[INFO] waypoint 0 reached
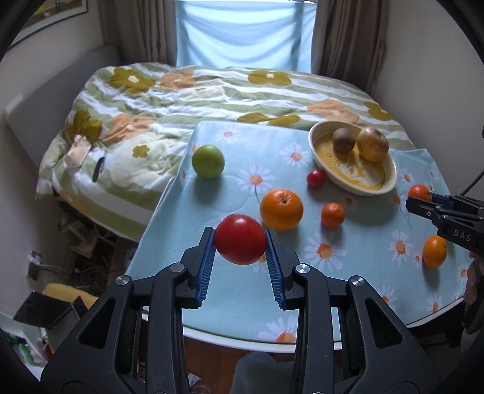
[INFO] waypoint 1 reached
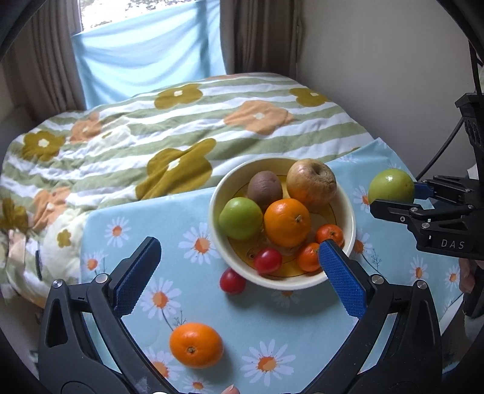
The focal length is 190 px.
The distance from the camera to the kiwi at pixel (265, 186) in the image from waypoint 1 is twenty-five centimetres.
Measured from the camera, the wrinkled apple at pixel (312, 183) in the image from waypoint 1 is twenty-two centimetres away.
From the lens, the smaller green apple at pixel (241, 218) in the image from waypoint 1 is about twenty-one centimetres away.
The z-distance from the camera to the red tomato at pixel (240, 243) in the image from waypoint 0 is ten centimetres.
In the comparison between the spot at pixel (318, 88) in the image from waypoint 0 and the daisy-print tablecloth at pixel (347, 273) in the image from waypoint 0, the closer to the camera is the daisy-print tablecloth at pixel (347, 273) in the image from waypoint 0.
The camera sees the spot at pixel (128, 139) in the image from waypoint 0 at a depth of sixty-six centimetres.
